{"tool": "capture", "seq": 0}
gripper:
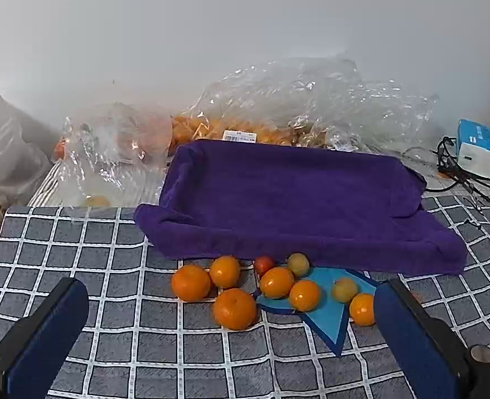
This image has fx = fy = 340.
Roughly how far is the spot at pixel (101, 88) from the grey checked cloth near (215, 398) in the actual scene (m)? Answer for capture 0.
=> About 0.580 m
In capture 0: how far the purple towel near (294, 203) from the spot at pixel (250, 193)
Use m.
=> About 0.063 m
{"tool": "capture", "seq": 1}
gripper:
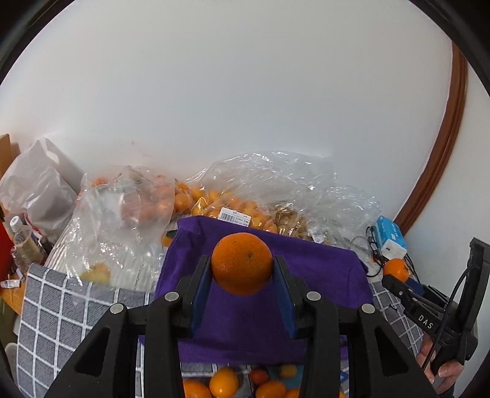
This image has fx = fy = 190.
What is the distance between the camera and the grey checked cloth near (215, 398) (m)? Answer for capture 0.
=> About 0.253 m
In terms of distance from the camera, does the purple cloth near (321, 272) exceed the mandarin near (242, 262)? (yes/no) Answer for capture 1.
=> Yes
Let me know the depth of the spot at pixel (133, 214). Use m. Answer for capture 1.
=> About 0.252 m
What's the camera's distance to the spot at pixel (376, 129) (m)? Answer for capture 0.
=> About 0.591 m
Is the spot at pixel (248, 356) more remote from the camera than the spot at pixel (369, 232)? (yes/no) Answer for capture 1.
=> No
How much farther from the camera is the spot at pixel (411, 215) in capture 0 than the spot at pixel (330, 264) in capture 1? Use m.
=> 0.100 m
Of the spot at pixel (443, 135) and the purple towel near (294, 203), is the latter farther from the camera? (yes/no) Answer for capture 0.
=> No
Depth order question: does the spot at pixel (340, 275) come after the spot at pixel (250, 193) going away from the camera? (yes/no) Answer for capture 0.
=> No
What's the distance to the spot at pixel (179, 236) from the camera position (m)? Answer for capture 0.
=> About 0.370 m
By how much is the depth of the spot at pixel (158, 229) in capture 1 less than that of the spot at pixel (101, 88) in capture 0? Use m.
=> 0.342 m
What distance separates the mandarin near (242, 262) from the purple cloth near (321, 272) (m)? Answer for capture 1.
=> About 0.278 m
